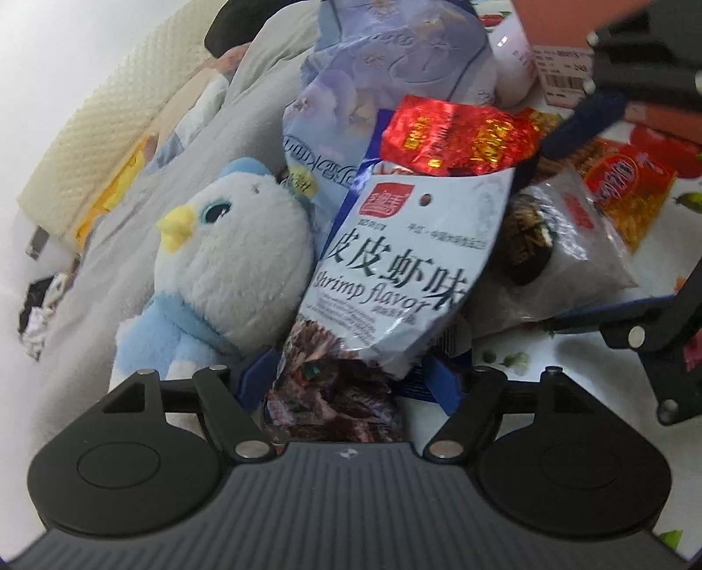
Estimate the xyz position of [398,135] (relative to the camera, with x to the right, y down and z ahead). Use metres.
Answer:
(0.031, -0.093, 0.203)

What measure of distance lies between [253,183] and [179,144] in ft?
1.919

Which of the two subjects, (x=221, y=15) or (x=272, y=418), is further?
(x=221, y=15)

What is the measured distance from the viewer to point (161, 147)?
653 millimetres

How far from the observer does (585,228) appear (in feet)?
0.383

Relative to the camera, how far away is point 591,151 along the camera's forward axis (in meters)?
0.166

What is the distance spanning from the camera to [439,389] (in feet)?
0.364

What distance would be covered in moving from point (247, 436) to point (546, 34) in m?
0.283

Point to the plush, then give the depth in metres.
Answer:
(229, 258), 0.177 metres

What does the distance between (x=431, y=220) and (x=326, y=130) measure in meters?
0.110

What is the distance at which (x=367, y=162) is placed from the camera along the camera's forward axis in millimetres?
213

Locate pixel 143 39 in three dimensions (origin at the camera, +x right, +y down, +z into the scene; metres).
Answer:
(-1.038, -1.175, 1.056)

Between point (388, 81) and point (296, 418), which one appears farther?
point (388, 81)

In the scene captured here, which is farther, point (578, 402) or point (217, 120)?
point (217, 120)

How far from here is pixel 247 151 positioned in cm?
30.4

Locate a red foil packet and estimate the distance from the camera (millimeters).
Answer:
(457, 137), 176 millimeters

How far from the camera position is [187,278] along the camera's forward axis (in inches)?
6.97

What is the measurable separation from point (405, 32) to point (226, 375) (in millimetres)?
217

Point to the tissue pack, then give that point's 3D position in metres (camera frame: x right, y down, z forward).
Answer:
(386,74), at (0.024, -0.139, 0.196)

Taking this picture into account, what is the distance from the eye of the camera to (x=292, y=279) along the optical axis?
19.3 centimetres

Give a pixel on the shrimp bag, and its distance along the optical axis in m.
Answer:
(394,268), 0.151 m
